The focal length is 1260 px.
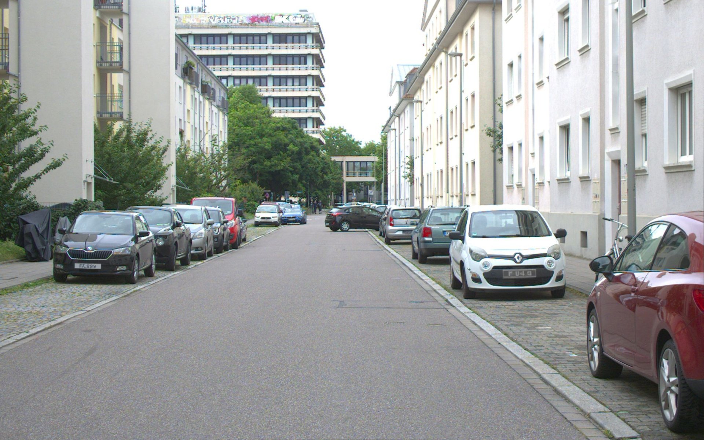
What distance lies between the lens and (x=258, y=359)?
1199cm

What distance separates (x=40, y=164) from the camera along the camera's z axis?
36.9 meters

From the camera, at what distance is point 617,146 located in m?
28.4

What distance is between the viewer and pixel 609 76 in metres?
28.7

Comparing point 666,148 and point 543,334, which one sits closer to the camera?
point 543,334

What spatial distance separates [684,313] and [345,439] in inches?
91.4

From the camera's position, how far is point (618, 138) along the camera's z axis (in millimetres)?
28482

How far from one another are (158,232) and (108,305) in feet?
22.7

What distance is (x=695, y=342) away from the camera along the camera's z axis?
787 centimetres

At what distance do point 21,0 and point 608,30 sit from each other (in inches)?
944

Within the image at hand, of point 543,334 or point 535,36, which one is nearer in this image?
point 543,334

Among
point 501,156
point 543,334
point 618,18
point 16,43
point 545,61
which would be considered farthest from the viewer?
point 501,156

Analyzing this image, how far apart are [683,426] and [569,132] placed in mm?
26485

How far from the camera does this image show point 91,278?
2593 centimetres

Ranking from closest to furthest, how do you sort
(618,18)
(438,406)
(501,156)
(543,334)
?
(438,406), (543,334), (618,18), (501,156)

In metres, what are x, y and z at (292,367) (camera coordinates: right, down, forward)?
(-0.52, 1.37, 11.44)

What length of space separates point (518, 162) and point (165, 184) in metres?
19.8

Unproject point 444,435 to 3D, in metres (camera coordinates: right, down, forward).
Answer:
(0.62, 1.42, 8.15)

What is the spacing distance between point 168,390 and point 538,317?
7.67 metres

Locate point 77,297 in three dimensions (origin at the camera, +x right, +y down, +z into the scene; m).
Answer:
(-4.59, 1.37, 21.18)

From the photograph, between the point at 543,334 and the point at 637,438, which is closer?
the point at 637,438

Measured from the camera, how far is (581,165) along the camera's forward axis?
3208cm

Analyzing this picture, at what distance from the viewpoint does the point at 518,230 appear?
71.5ft
